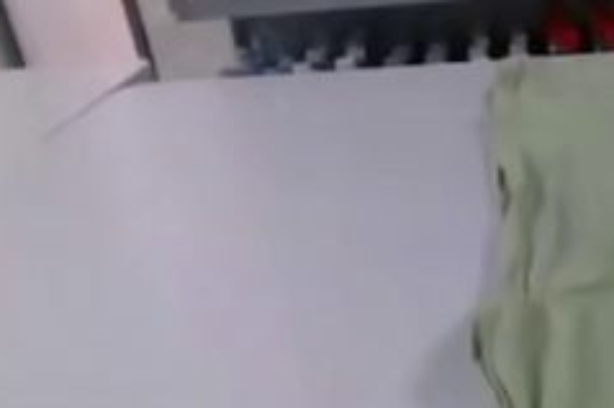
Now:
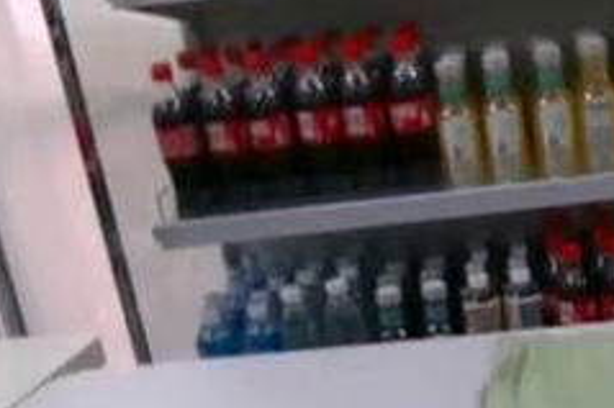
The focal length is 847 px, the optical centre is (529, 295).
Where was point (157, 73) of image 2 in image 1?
out of view
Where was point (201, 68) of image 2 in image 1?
out of view
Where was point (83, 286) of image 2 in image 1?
[94, 68]
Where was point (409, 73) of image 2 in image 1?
out of view
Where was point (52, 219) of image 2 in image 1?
out of view
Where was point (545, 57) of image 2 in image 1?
out of view
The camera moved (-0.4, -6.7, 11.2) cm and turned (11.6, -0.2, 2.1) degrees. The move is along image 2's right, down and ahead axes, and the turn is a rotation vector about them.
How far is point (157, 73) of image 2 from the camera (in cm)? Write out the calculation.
In image 1: out of view, so can't triangulate
Depth ≈ 119.6 cm
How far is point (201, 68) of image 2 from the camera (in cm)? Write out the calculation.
In image 1: out of view, so can't triangulate
Depth ≈ 122.9 cm
